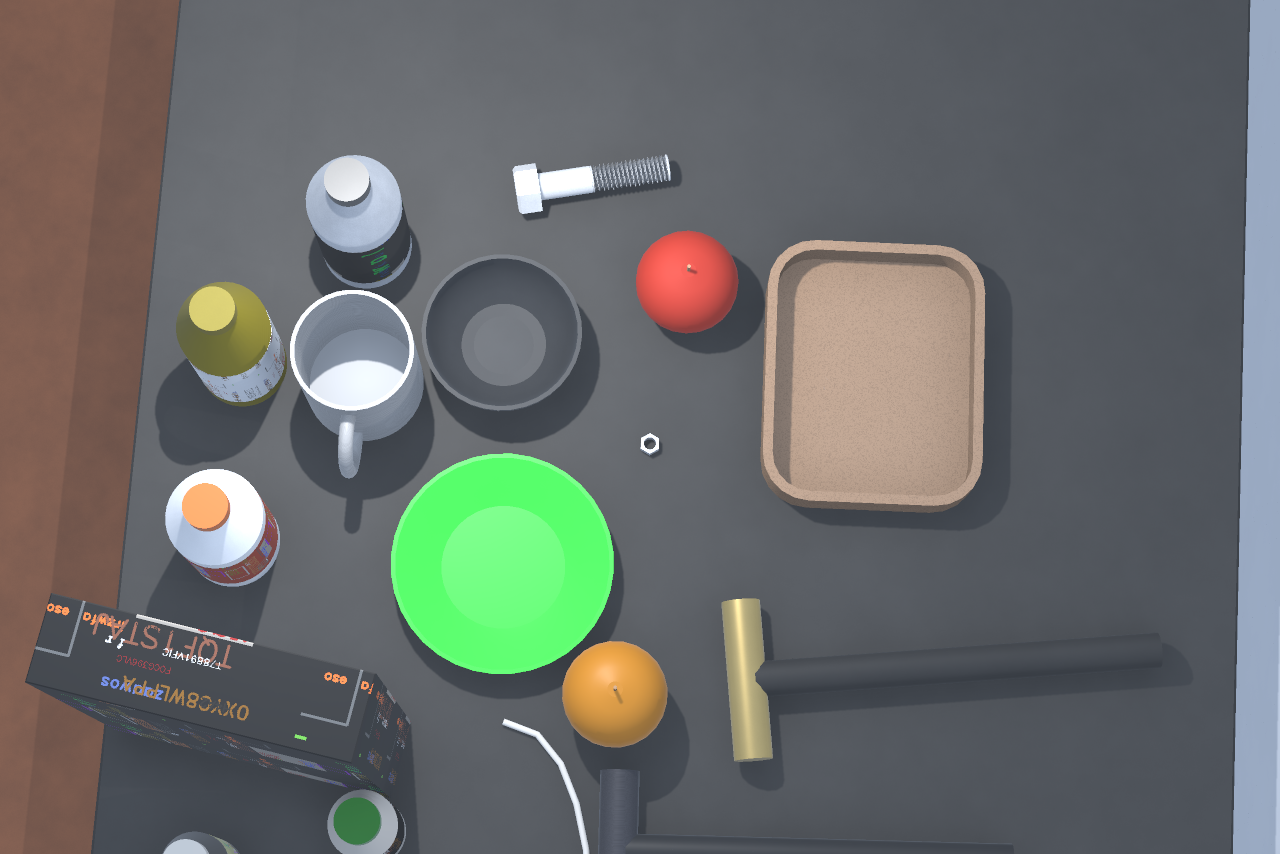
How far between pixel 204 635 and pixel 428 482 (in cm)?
33.3

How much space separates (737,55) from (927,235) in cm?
19.2

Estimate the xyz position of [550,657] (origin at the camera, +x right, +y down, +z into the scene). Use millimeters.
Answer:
(-62, 159, 1878)

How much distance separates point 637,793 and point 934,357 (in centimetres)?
37.6

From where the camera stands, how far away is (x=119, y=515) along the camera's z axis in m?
2.647

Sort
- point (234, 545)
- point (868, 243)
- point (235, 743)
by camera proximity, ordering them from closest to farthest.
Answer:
point (235, 743) → point (234, 545) → point (868, 243)

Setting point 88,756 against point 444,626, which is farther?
point 88,756

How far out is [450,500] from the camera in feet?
6.262

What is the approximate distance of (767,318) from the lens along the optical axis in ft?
6.304

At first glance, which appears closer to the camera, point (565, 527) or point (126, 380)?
point (565, 527)

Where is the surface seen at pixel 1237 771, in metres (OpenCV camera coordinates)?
(0.449, 0.259, 2.049)

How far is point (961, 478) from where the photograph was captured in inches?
75.87

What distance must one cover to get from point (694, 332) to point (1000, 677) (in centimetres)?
32.1

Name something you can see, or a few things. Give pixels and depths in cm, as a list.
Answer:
- box (220, 694): 159.0 cm
- bottle (366, 824): 174.7 cm

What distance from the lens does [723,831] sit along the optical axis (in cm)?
187.8

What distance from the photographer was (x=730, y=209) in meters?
1.967

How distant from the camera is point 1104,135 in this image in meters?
1.983

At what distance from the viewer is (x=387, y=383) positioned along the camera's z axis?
76.13 inches
